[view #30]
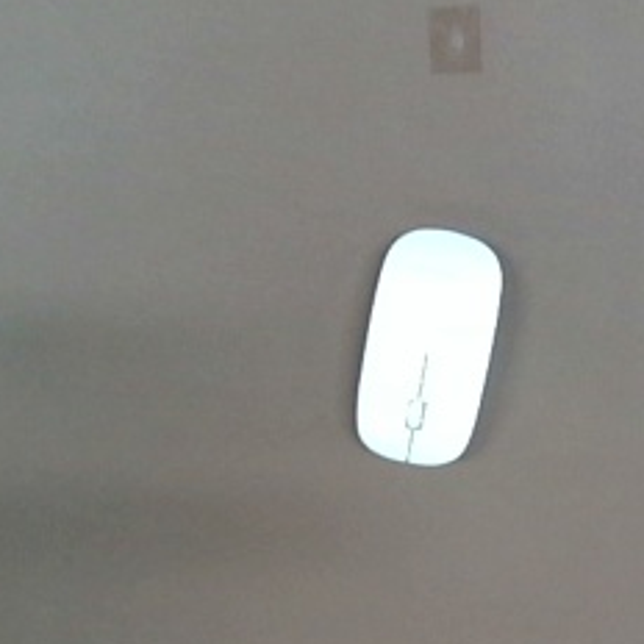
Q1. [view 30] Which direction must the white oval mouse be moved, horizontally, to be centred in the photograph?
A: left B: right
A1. A

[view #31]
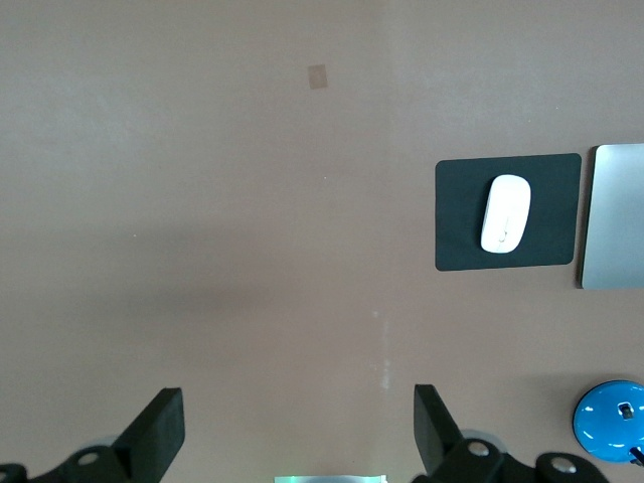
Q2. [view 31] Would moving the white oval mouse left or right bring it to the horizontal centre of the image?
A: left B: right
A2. A

